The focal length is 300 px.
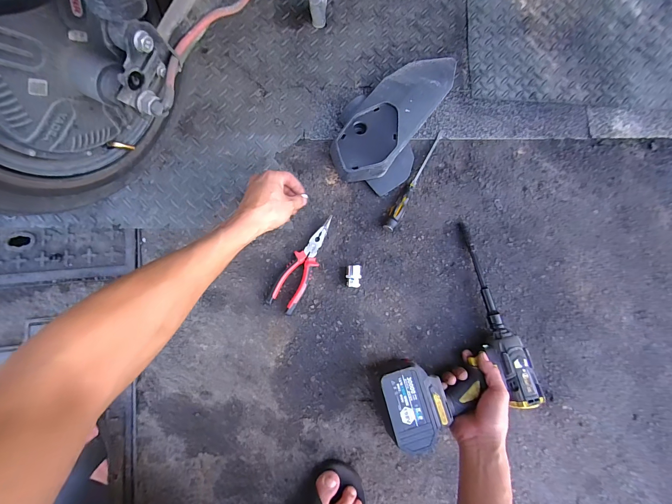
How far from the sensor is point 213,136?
582 millimetres

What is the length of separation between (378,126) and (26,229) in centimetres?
68.2

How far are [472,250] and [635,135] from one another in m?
0.48

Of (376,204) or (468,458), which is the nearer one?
(468,458)

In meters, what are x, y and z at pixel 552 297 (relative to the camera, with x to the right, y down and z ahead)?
(0.401, 0.084, 0.558)

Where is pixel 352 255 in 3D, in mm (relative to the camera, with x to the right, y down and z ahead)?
(32, 6, 561)

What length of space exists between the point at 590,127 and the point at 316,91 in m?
0.58

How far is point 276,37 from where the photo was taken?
0.61 m

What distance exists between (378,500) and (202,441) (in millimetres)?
308

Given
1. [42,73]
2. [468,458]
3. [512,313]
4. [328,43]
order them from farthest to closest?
[328,43] > [512,313] > [468,458] > [42,73]

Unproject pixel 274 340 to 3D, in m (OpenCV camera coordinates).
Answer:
(-0.110, 0.158, 0.534)

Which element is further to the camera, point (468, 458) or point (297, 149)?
point (297, 149)

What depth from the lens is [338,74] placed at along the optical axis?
0.61 meters

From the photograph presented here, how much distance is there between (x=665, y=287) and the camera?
1.856ft

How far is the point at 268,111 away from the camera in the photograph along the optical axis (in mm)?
594

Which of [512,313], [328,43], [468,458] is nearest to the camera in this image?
[468,458]

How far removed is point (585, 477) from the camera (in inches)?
19.19

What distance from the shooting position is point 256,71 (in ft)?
1.97

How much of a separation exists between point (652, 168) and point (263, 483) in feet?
3.24

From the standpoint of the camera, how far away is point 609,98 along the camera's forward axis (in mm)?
646

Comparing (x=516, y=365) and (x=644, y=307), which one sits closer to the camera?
(x=516, y=365)

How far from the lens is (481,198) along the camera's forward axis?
0.59m

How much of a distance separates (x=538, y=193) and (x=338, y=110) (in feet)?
1.43
